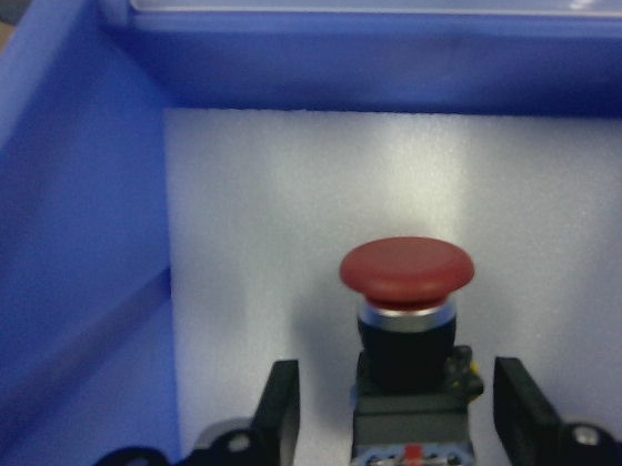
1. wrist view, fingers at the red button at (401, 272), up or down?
up
